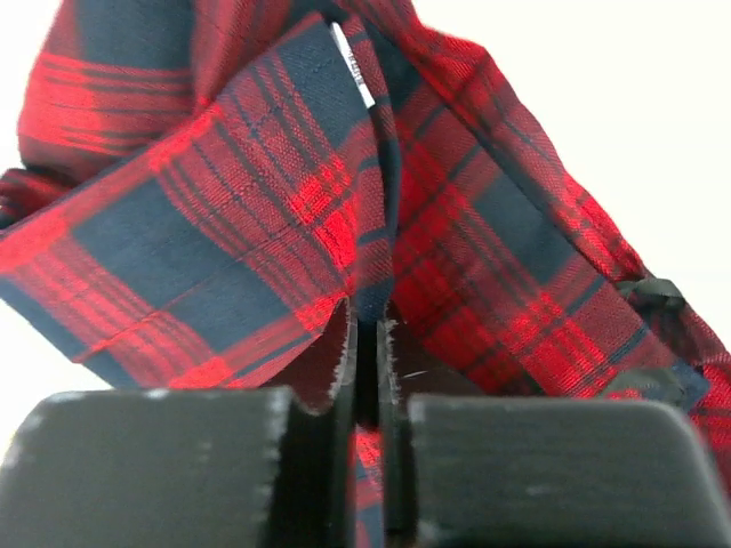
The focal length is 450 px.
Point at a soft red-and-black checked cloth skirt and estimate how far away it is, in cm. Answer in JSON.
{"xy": [211, 188], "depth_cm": 16.5}
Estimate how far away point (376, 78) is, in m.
0.15
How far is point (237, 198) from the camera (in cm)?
16.5
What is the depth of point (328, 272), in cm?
16.7
